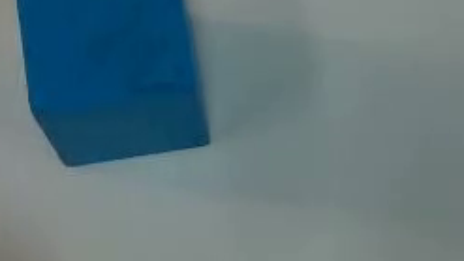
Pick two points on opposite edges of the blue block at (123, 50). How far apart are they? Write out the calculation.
Actual size ≈ 4.9 cm
Opposite edges: (25, 66), (191, 40)
Size in pixels = √((191 - 25)² + (66 - 40)²) = 168 px
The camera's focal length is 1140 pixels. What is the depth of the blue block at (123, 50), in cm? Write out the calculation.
Depth = focal length · actual size / size in pixels = 1140 · 4.9 / 168 = 33.2 cm
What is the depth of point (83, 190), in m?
0.382
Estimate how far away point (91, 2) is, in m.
0.345
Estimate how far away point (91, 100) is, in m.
0.338
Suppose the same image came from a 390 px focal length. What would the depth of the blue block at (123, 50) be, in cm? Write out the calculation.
Depth = focal length · actual size / size in pixels = 390 · 4.9 / 168 = 11.4 cm
